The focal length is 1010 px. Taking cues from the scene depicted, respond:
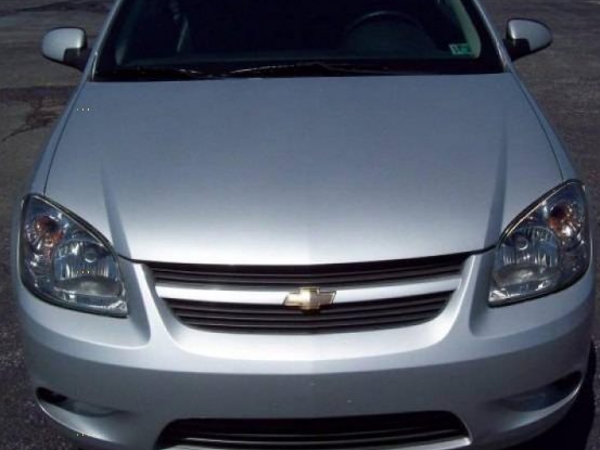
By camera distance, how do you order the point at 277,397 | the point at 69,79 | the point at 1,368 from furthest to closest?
1. the point at 69,79
2. the point at 1,368
3. the point at 277,397

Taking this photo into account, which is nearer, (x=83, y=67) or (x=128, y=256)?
(x=128, y=256)

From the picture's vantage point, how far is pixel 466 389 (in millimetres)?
2641

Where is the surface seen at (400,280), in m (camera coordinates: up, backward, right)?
(-0.15, -2.68, 0.27)

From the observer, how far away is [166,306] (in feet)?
8.82

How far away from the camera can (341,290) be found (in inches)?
104

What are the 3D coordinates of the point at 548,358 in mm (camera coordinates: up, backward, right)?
(-361, -2739, 672)

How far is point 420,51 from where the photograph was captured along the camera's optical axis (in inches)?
158

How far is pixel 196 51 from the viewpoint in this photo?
158 inches

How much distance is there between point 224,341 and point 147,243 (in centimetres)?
34

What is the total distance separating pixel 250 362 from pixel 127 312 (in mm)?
383

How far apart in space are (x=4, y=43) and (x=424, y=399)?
11.4 metres

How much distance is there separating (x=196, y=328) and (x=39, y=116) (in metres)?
6.18

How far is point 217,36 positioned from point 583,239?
70.2 inches

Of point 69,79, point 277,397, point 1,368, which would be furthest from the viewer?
point 69,79

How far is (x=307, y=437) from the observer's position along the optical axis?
8.78 ft

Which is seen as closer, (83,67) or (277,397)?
(277,397)

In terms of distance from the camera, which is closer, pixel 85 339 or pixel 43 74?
pixel 85 339

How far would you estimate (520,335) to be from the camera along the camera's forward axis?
106 inches

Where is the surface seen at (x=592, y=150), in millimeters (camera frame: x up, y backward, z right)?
(524, -7075, 2050)

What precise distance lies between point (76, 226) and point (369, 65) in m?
1.45

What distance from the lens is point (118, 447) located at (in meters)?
2.75

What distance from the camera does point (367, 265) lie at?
8.73 feet
